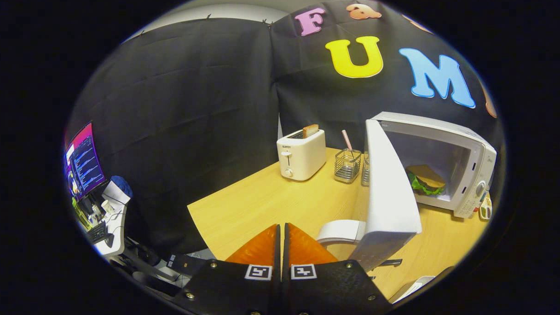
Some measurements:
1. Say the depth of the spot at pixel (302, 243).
0.097 m.
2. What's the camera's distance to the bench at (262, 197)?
0.509 m.
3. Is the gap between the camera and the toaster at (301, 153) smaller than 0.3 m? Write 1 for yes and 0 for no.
0
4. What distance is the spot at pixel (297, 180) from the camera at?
0.584 m.
